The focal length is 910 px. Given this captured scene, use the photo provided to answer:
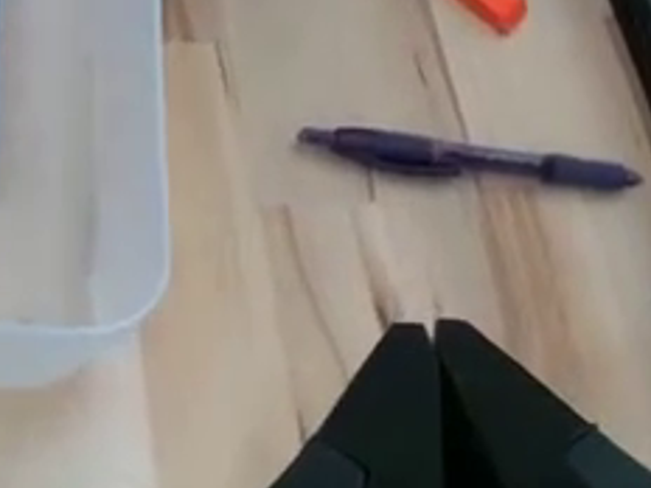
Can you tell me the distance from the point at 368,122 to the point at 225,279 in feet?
0.279

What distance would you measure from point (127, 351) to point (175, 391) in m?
0.018

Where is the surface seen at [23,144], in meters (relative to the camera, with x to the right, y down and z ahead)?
(-0.091, -0.030, 0.274)

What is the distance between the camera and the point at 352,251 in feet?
0.997

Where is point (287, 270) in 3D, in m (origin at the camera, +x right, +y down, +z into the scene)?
(-0.012, 0.008, 0.292)

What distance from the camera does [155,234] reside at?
21.1 centimetres

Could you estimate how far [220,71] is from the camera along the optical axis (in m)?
0.313

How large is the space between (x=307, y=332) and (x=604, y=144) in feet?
0.523

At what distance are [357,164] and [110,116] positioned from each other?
0.089 m

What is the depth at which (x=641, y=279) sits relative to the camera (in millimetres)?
345

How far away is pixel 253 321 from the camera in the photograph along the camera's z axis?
0.921 feet

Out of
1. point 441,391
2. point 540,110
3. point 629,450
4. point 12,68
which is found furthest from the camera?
point 540,110

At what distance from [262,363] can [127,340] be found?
41 millimetres

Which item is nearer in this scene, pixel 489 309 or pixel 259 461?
pixel 259 461

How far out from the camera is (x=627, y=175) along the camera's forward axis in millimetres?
356

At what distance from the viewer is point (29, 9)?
0.294 m

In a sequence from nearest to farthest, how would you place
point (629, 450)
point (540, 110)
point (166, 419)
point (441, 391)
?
point (441, 391)
point (166, 419)
point (629, 450)
point (540, 110)

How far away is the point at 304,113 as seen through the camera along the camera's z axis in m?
0.319

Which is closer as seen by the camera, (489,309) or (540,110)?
(489,309)

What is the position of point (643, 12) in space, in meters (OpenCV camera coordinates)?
(0.138, -0.100, 0.392)

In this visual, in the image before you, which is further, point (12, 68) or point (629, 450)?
point (629, 450)

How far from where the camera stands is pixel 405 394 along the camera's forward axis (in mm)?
84

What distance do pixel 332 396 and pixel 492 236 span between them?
9.0cm
